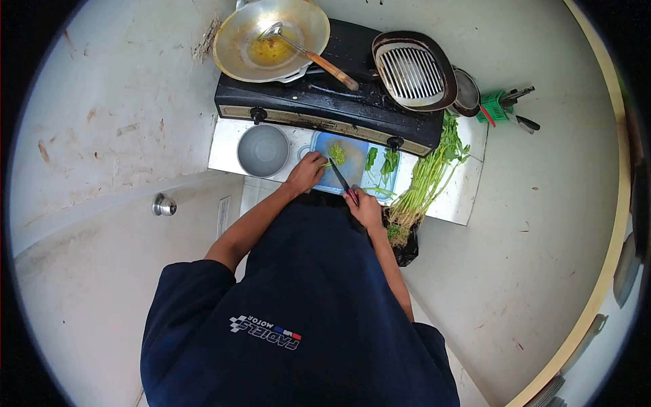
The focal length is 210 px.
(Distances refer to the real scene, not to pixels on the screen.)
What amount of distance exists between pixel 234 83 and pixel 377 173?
54.3cm

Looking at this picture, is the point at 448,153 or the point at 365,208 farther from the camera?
the point at 448,153

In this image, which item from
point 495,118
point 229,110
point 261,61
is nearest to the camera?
point 261,61

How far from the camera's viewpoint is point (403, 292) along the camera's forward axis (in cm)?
46.0

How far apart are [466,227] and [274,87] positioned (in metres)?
0.942

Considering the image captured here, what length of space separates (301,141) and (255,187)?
1.021 meters

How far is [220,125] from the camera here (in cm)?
60.5

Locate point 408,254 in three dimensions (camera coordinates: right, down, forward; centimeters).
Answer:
(47.5, 26.5, 119.0)

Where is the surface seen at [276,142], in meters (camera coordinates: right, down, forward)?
(-0.173, -0.222, 0.630)

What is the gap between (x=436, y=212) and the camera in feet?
2.515

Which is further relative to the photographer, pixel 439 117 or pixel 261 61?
pixel 439 117

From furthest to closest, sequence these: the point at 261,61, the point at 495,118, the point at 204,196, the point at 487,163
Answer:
the point at 204,196
the point at 487,163
the point at 495,118
the point at 261,61

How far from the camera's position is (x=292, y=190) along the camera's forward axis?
0.559m

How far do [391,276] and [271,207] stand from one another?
1.107ft

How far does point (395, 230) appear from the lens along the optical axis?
1.216m

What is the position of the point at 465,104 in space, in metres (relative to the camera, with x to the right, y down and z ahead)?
(0.539, -0.425, 0.620)

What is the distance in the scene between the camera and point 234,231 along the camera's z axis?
15.69 inches

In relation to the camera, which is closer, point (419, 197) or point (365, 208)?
point (365, 208)

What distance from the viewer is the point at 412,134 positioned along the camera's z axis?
0.572m

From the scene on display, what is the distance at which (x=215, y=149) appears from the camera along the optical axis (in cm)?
62.6

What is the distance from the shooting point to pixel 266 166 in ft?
2.143

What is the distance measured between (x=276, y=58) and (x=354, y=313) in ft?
2.013

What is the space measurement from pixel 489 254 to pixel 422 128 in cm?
55.8
